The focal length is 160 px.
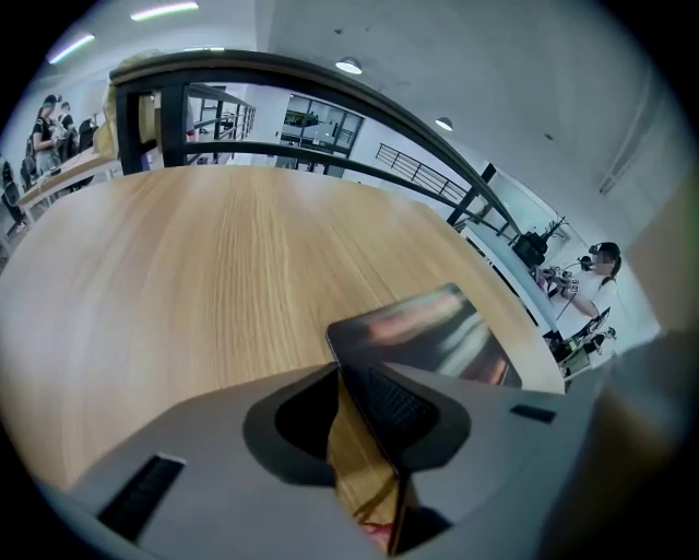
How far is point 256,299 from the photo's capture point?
0.387 feet

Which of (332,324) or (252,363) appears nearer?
(252,363)

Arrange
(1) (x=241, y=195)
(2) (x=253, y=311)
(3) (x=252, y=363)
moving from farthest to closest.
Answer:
(1) (x=241, y=195), (2) (x=253, y=311), (3) (x=252, y=363)

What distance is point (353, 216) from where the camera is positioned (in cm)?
26.9

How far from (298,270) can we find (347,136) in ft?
23.082

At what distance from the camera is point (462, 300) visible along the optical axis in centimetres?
22.5

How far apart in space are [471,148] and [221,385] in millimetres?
6672

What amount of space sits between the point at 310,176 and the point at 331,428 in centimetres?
42.9

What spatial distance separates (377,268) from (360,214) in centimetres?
13.6

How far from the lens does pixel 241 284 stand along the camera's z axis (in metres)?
0.121

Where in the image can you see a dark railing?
(327,82)

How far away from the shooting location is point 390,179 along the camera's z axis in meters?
0.611

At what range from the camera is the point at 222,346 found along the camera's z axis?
87mm

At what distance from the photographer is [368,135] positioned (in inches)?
195.64

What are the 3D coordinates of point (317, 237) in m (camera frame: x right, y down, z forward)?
(-0.039, -0.053, 0.195)

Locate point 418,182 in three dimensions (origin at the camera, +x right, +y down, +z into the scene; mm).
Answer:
(2382, -3409, 4878)

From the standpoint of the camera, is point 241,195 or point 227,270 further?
point 241,195

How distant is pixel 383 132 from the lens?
4860 millimetres
